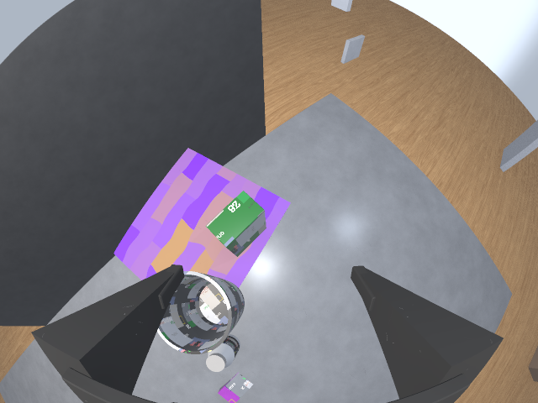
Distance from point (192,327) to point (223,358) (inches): 3.3 inches
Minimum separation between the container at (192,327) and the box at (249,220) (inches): 2.0 inches
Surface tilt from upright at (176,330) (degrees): 1°
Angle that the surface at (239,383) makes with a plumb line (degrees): 65°
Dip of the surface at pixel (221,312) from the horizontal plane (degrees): 0°
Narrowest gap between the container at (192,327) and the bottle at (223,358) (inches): 0.6 inches
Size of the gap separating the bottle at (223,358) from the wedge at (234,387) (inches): 1.8 inches
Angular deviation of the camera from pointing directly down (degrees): 21°
